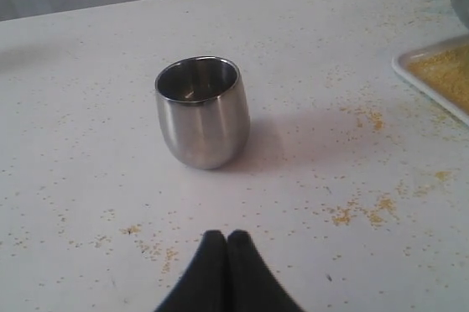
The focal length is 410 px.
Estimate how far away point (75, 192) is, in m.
0.352
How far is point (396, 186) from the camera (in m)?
0.315
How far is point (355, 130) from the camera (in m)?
0.369
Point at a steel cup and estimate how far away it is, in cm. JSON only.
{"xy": [202, 111], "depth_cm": 30.4}
